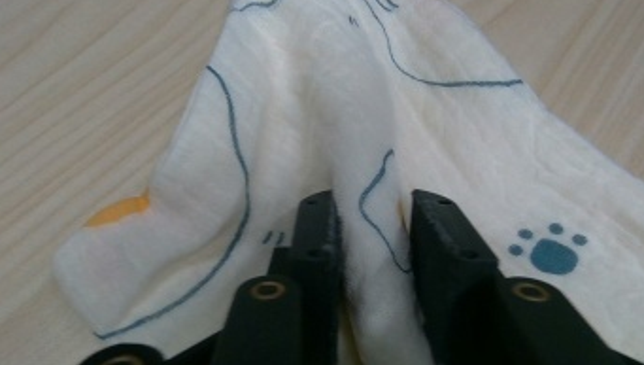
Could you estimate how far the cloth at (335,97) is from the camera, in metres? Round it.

Maybe 0.11 metres.

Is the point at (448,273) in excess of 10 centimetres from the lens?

No.

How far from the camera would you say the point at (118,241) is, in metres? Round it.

Close to 0.10 metres.

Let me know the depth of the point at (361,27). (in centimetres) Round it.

The camera is 13 centimetres from the point at (361,27).

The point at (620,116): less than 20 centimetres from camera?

Yes.

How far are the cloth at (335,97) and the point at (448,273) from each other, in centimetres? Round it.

Roughly 6 centimetres in a straight line.

